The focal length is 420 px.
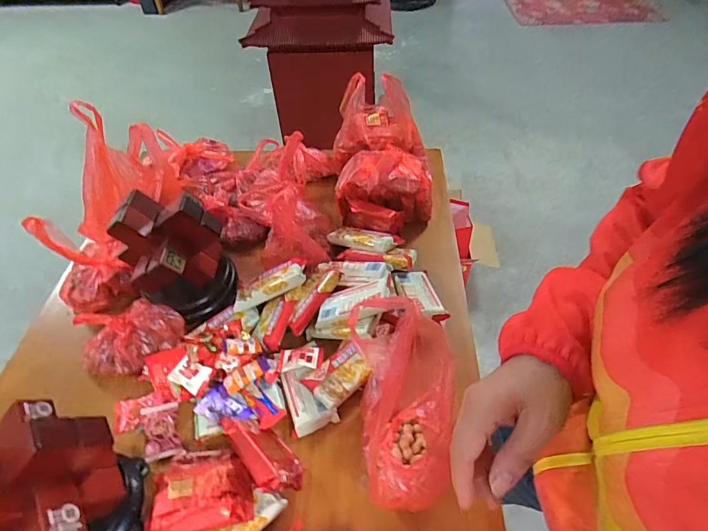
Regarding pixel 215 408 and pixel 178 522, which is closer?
pixel 178 522

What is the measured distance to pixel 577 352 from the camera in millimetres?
333

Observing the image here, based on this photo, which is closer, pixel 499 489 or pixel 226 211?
pixel 499 489

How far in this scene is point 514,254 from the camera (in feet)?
6.285

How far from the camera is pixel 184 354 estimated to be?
0.668 meters

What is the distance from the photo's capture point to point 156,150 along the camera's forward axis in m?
0.828

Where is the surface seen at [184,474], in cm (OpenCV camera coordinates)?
(-21.8, 27.0, 54.2)

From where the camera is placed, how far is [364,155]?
897mm

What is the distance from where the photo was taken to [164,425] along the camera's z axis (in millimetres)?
621

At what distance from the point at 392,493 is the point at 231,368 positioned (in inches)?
12.90

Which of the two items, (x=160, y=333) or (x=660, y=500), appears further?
(x=160, y=333)

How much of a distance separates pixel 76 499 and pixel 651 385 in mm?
540

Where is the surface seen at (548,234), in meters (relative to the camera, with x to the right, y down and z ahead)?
(0.898, -0.146, 1.949)

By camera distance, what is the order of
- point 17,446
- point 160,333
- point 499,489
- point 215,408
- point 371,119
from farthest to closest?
point 371,119, point 160,333, point 215,408, point 17,446, point 499,489

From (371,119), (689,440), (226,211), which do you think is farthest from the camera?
(371,119)

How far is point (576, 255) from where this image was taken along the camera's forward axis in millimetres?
1807

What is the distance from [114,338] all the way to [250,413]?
0.852 feet

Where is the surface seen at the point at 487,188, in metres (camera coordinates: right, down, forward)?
(0.757, -0.436, 2.385)

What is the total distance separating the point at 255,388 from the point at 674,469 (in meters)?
0.529

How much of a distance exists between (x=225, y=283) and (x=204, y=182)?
274 millimetres

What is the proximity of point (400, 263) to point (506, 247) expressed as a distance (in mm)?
1362

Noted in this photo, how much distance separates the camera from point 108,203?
2.743 feet

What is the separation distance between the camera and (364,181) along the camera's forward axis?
852 mm
